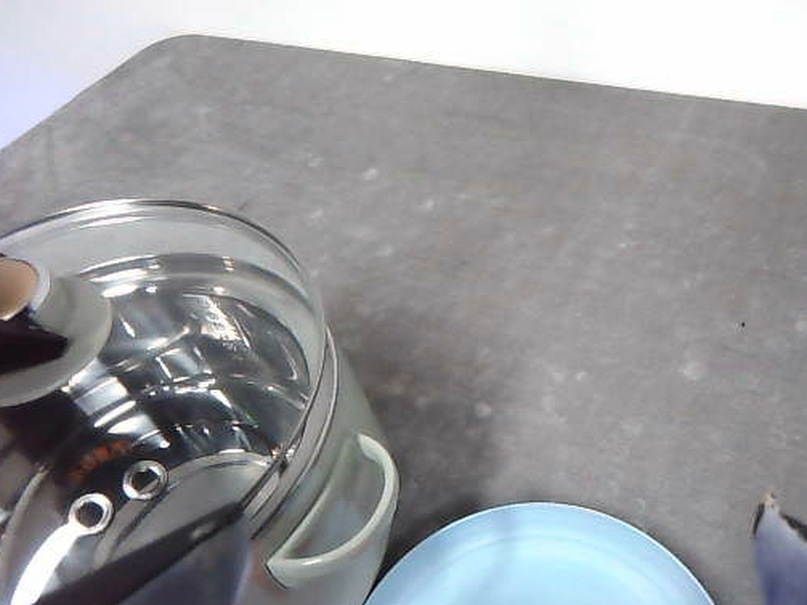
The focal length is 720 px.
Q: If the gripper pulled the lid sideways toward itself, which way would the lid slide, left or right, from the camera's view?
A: right
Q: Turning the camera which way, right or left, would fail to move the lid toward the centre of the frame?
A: right
